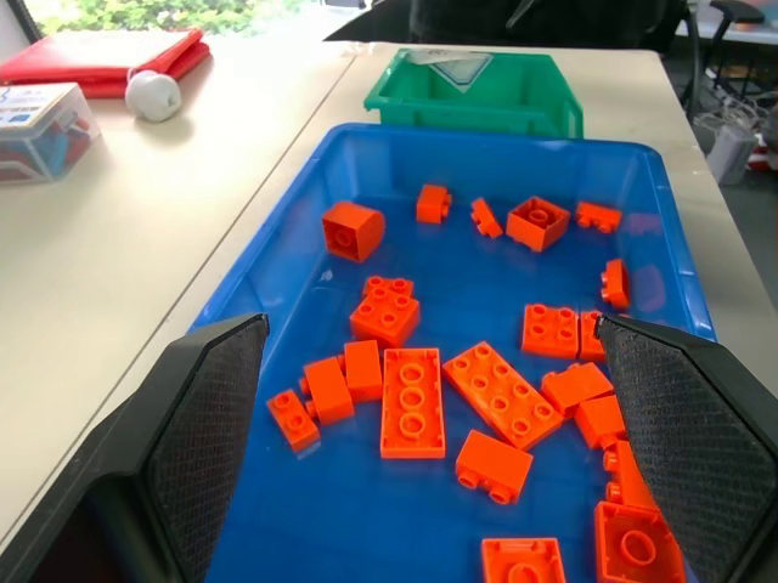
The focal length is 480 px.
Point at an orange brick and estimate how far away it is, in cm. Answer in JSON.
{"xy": [411, 407], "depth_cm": 23.2}
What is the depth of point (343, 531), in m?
0.207
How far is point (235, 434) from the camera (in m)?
0.080
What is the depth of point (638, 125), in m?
0.459
